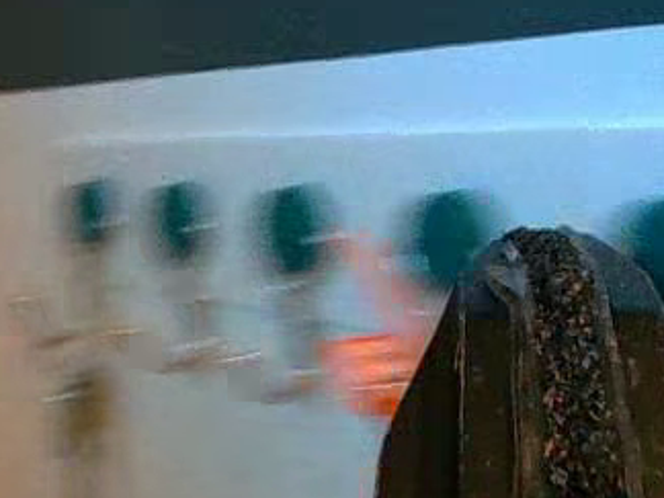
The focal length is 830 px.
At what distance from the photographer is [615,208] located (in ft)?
0.40

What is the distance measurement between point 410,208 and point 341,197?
0.02 metres

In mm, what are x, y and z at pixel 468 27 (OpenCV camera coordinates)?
(24, -39, 143)

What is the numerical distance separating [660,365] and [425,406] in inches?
0.87

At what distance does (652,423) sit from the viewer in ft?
0.23

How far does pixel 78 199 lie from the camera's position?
0.24m

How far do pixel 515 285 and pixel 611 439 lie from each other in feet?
0.07

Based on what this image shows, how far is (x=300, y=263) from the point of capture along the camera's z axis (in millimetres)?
174

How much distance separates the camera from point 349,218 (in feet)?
0.53

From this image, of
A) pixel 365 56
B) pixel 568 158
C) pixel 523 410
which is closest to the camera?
pixel 523 410

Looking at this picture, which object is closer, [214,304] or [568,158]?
[568,158]

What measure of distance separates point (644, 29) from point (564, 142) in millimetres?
21

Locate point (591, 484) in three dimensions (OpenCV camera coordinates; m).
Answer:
(0.021, 0.019, 0.068)

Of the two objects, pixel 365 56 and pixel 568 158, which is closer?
pixel 568 158

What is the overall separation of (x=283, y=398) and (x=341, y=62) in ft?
0.23

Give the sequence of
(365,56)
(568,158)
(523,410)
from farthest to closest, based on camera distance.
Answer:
(365,56), (568,158), (523,410)

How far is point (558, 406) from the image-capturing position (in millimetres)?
73

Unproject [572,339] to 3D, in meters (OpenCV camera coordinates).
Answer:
(0.022, 0.009, 0.077)

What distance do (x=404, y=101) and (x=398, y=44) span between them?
0.037 ft

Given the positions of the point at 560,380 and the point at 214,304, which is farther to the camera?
the point at 214,304

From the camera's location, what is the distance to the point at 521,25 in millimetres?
135

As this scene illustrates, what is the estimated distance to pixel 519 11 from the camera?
0.443 ft

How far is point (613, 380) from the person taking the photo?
0.241 feet
